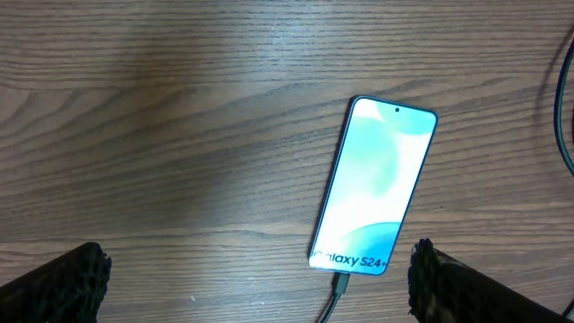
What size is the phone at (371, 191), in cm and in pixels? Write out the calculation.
Real size ~ 15.8 cm
Endpoints: (349, 272), (396, 102)
Apparent size = sqrt((396 - 349)**2 + (272 - 102)**2) = 176 px
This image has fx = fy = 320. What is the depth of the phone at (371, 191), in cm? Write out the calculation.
Depth = focal length * real size / apparent size = 320 * 15.8 / 176 = 28.7 cm
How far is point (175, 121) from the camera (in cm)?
25.2
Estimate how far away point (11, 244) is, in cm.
26.6
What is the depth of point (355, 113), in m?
0.256
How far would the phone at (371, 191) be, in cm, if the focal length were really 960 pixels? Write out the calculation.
Depth = focal length * real size / apparent size = 960 * 15.8 / 176 = 86.2 cm
